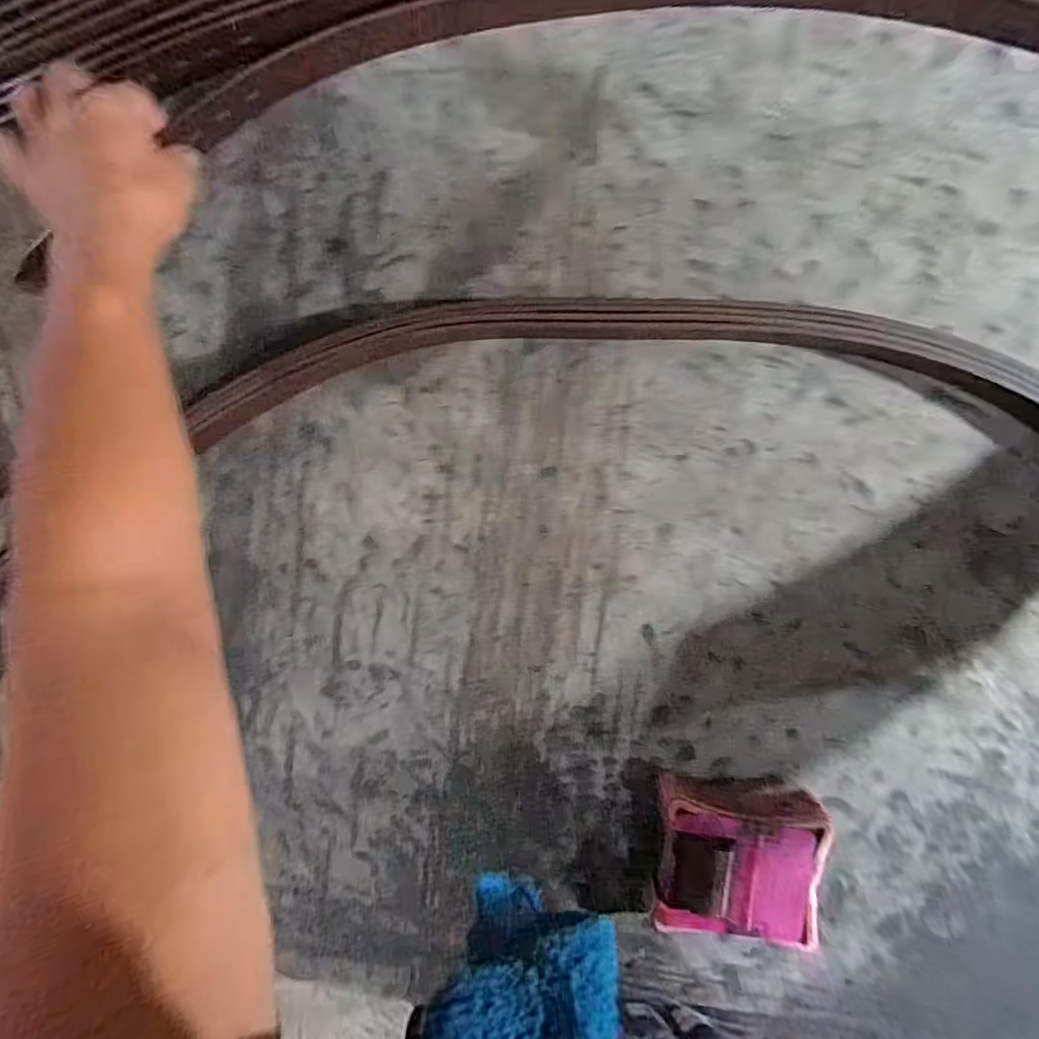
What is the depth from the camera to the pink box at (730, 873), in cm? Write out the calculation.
Edges: (660, 817), (833, 840)
Physical size across the view ~ 12.8 cm
Size in pixels = sqrt((833 - 660)**2 + (840 - 817)**2) = 175 px
Focal length ~ 560 px
Distance = focal length * physical size / size in pixels = 560 * 12.8 / 175 = 41.0 cm
